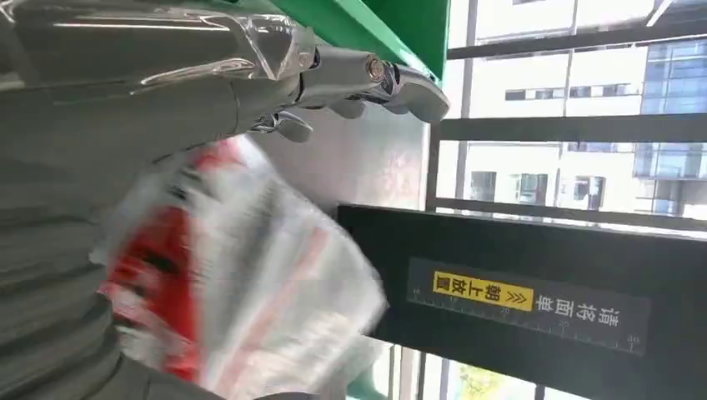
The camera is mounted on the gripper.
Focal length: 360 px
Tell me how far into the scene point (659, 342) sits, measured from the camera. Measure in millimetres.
270
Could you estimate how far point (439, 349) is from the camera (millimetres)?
357
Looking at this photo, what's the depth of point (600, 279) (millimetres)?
289
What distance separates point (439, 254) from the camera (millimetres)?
358
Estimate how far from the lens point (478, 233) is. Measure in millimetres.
339
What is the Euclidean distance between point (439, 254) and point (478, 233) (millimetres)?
44
